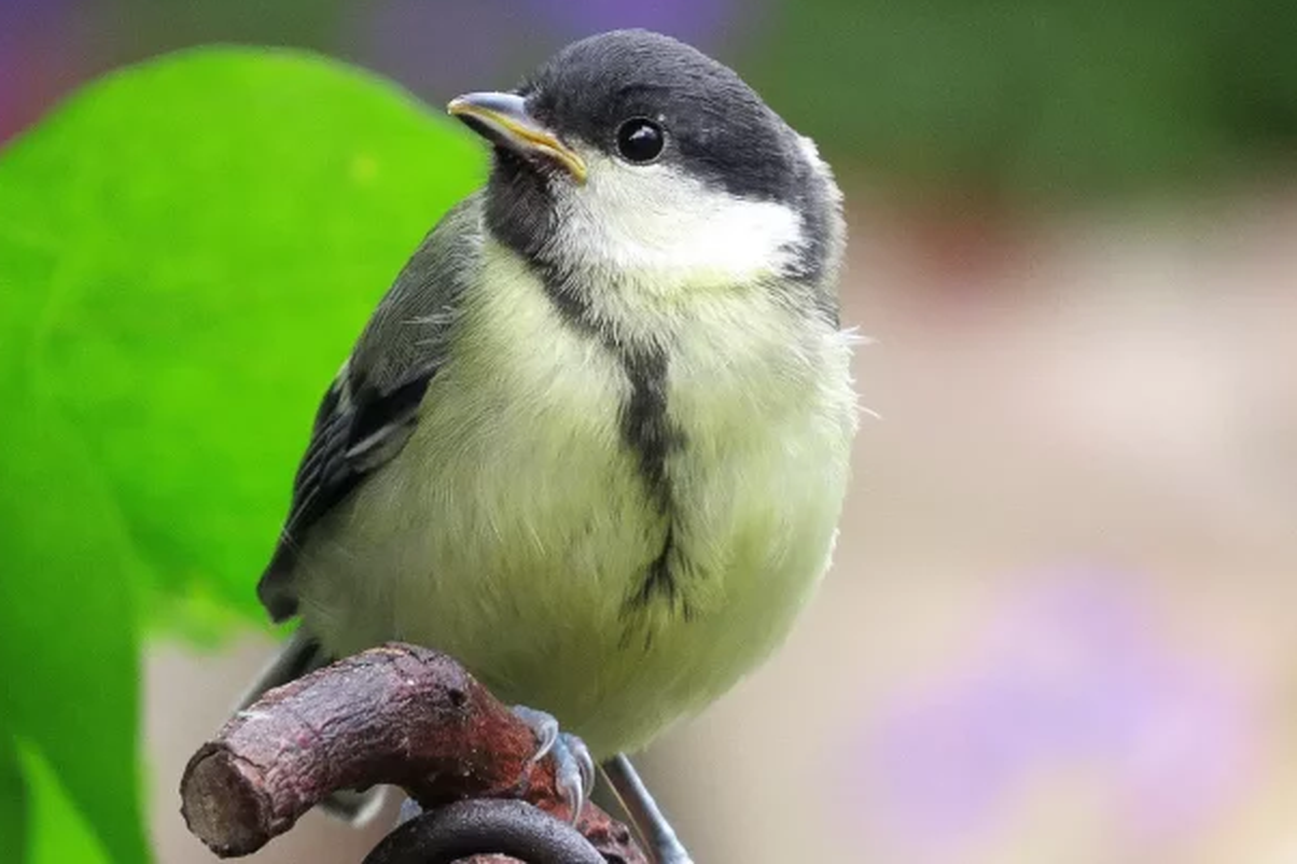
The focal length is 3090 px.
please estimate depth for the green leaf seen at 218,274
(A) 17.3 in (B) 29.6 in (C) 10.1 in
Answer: C
